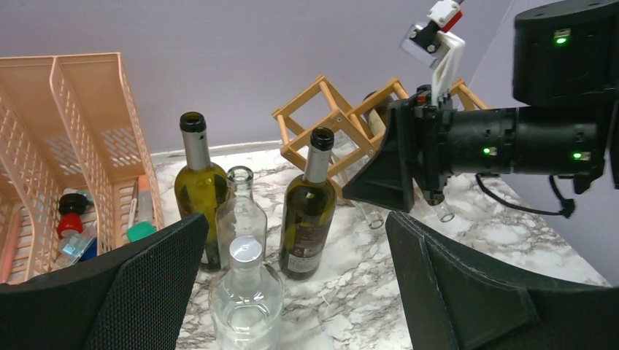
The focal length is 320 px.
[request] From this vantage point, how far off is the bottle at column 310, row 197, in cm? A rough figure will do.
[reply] 42 centimetres
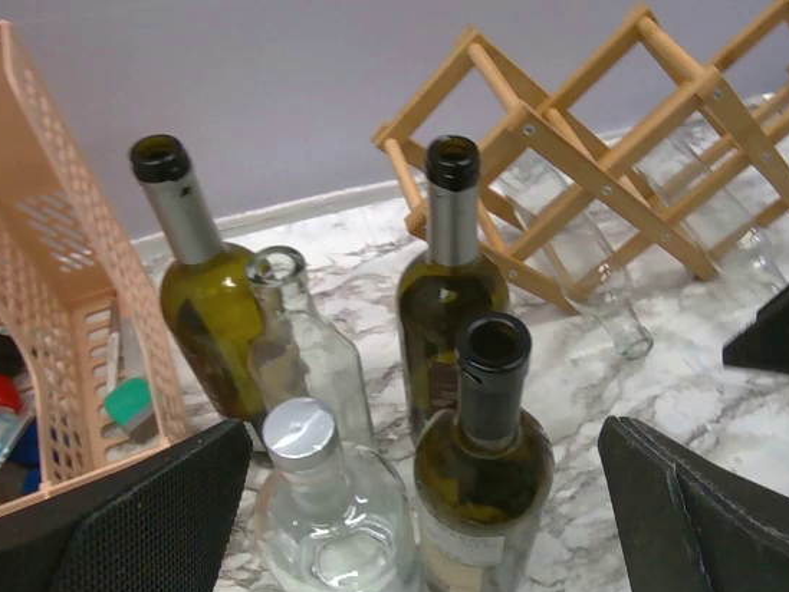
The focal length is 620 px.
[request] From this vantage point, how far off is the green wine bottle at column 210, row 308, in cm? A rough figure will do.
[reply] 38 centimetres
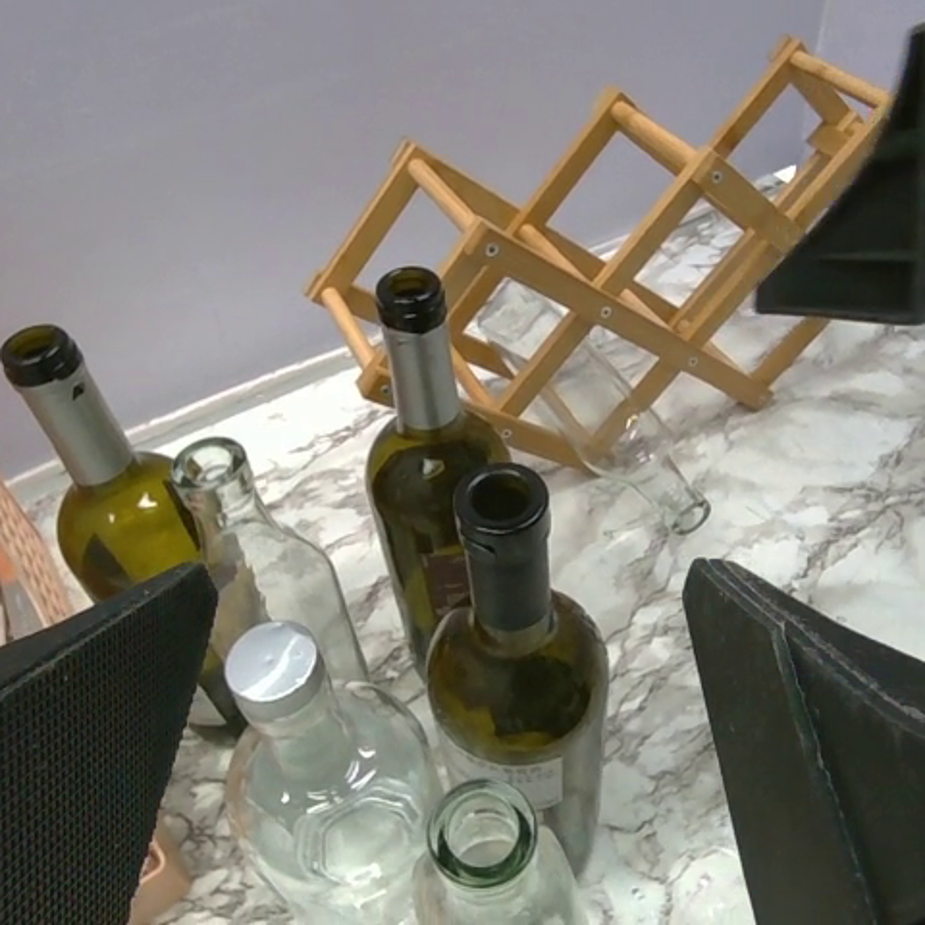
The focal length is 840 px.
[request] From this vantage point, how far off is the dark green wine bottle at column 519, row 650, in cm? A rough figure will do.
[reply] 30 centimetres
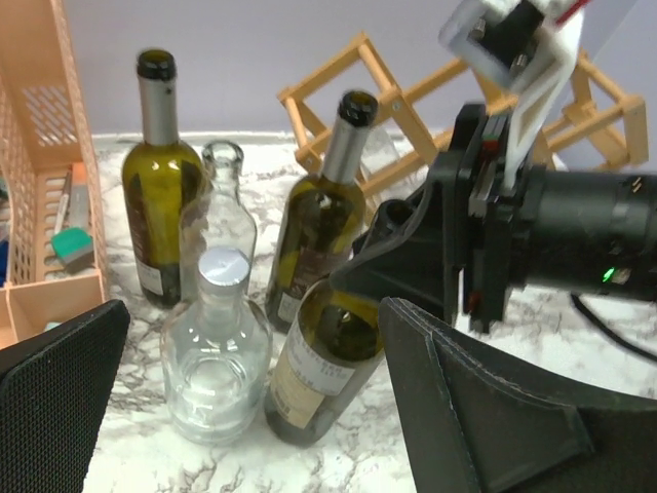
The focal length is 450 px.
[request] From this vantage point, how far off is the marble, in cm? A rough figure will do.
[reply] 42 centimetres
